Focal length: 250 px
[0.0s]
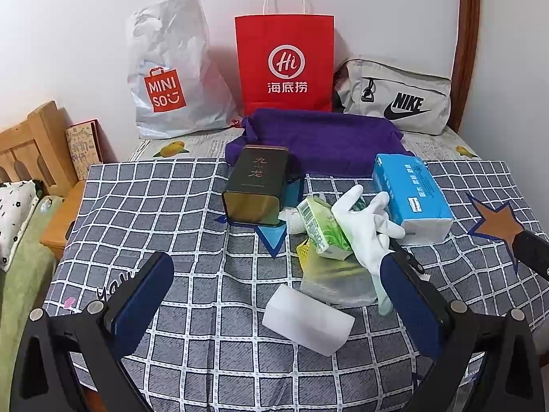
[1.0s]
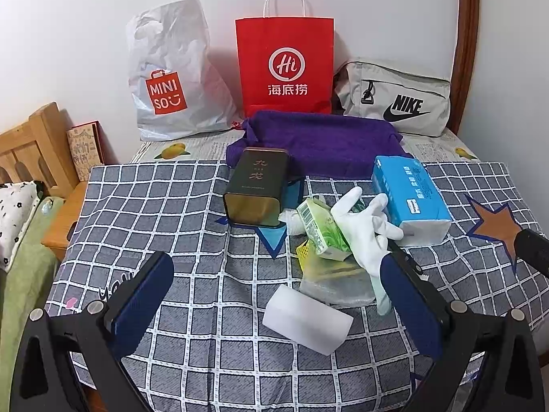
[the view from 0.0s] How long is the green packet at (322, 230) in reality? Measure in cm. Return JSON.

{"estimate_cm": 8.6}

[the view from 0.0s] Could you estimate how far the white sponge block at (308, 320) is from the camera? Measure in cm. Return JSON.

{"estimate_cm": 19.5}

